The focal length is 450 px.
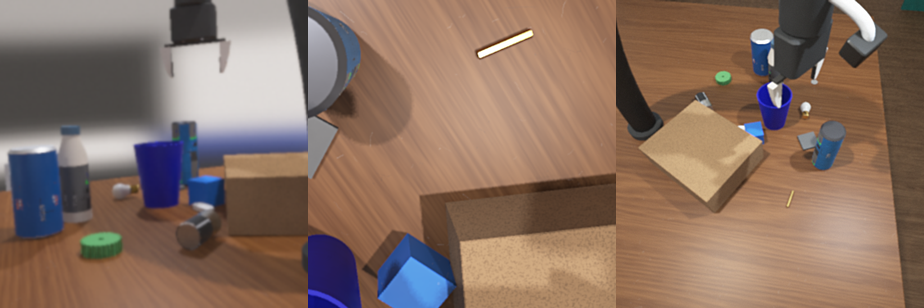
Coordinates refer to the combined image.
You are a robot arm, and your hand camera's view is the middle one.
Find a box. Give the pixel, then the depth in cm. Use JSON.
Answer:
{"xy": [598, 280], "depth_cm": 31.8}

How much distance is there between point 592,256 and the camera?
0.312 m

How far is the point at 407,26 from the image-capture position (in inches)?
12.88

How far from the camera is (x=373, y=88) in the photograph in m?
0.333

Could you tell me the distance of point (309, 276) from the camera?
0.270 m

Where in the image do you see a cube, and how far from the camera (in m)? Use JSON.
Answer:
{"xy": [415, 279], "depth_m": 0.331}

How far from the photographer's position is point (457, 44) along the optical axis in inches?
13.25

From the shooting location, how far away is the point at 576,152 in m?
0.373
